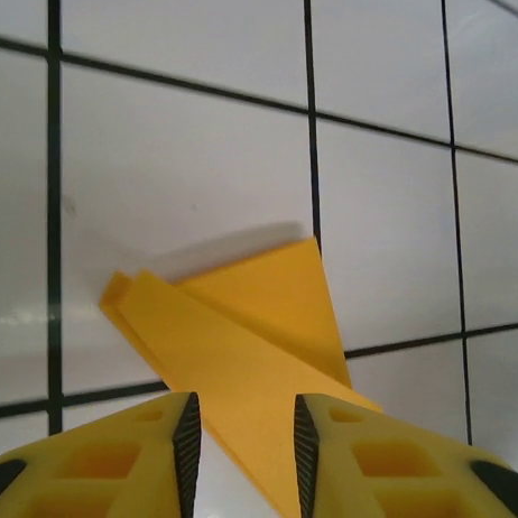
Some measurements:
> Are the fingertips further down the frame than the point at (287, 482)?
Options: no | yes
no
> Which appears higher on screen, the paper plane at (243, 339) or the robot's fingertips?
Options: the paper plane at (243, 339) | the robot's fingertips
the paper plane at (243, 339)
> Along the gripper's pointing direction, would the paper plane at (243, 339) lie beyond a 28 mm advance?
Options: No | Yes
Yes
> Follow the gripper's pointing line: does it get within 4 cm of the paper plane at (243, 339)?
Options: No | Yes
Yes
